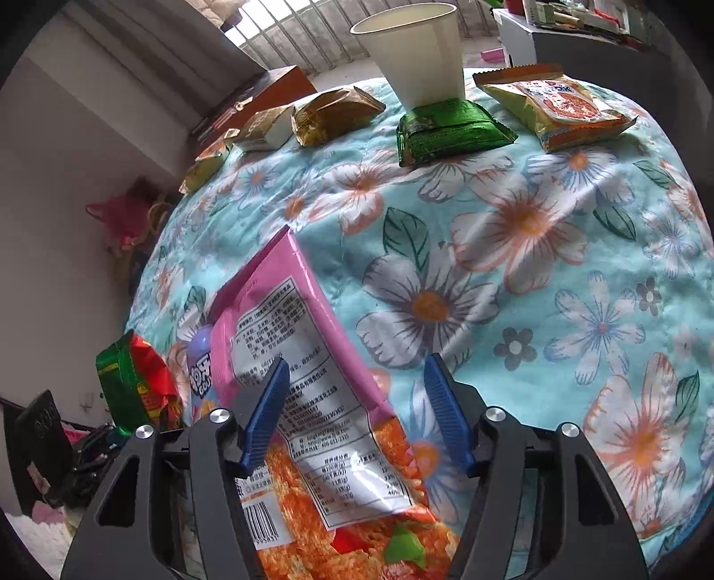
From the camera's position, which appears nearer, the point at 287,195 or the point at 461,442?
the point at 461,442

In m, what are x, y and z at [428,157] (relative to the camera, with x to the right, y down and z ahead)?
(0.045, -0.083, 0.147)

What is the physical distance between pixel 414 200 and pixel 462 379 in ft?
0.304

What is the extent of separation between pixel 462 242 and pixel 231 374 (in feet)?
0.430

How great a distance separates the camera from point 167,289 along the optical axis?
243 millimetres

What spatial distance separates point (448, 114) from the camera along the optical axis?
0.144 metres

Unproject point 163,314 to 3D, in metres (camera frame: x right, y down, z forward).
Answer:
(-0.192, 0.020, 0.227)

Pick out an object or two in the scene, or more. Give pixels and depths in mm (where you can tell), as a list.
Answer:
- green packet (446, 130): 141 mm
- small box (268, 125): 233 mm
- white paper cup (415, 58)
- gold packet (335, 114): 195 mm

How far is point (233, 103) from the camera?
78.5cm

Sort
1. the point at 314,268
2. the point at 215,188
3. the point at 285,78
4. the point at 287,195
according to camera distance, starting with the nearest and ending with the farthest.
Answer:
the point at 314,268 → the point at 287,195 → the point at 215,188 → the point at 285,78

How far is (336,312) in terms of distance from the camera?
143 millimetres

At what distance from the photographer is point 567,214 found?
3.82 inches

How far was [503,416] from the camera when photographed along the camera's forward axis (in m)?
0.070

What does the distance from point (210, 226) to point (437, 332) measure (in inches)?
8.84

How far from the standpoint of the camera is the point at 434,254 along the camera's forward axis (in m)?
0.124

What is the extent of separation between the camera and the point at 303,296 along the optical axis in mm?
124

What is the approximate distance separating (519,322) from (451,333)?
0.030m

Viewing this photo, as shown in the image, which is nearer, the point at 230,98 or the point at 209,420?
the point at 209,420
